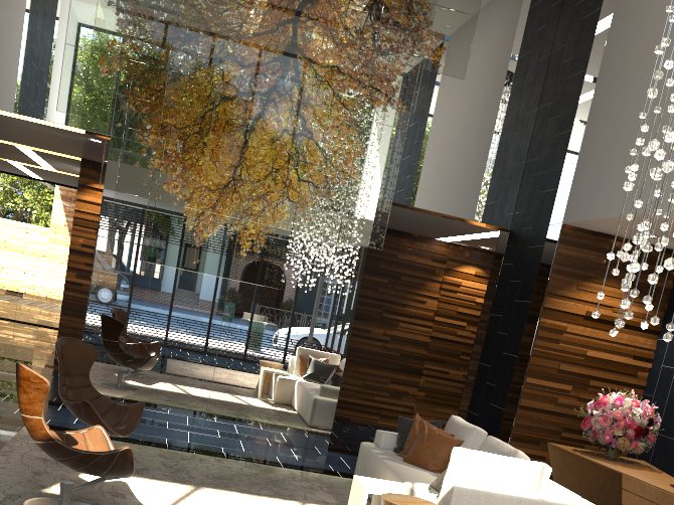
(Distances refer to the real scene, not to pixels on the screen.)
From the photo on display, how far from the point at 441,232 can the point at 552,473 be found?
4389 millimetres

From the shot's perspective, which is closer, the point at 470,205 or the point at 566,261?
the point at 566,261

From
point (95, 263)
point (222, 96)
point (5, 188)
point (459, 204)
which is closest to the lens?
point (222, 96)

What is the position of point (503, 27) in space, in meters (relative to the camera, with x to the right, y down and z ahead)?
(1.75, -2.27, 10.00)

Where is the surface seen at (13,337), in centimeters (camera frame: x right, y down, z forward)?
(-546, 141, 1477)

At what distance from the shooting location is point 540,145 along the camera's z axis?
9724 mm

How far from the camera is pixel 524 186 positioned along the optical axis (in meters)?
9.89

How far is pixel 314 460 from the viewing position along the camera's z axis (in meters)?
8.90

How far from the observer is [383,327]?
501 inches

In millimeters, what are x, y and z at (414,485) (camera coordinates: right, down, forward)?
(596, 1735, 6411)

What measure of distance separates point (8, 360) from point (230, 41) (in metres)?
5.81

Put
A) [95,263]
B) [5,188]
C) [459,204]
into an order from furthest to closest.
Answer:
1. [5,188]
2. [459,204]
3. [95,263]

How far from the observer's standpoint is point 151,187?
842 cm

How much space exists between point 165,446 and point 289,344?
1986 millimetres

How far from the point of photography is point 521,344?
29.1ft

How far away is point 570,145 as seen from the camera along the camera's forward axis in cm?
894

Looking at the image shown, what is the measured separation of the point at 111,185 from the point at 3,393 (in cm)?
269

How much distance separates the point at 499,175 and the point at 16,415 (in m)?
5.66

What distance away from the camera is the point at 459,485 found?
5.38m

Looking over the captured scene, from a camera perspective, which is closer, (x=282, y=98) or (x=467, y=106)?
(x=282, y=98)

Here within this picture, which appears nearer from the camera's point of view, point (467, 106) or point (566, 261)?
point (566, 261)

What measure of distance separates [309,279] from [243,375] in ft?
4.13

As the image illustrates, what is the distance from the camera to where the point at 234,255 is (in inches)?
336
